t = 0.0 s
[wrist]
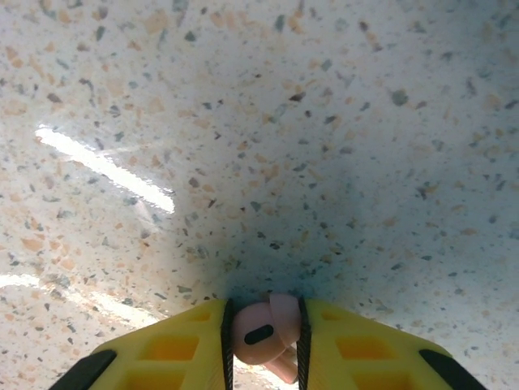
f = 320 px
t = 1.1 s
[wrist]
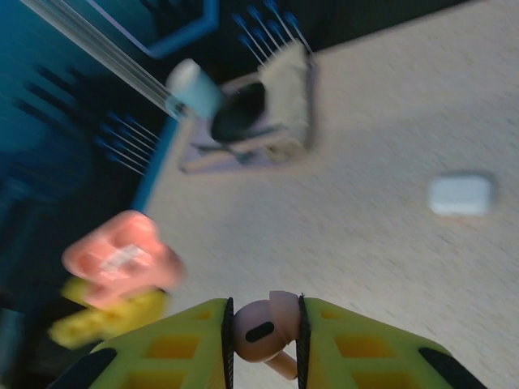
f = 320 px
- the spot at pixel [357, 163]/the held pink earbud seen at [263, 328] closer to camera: The held pink earbud seen at [263, 328]
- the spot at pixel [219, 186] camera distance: 607 mm
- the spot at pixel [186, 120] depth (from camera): 804 mm
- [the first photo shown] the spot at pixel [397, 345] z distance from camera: 63 mm
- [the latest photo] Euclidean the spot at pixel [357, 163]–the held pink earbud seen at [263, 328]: 398 mm
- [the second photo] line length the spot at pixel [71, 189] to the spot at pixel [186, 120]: 310 mm
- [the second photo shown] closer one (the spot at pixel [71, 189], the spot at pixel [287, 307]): The spot at pixel [287, 307]
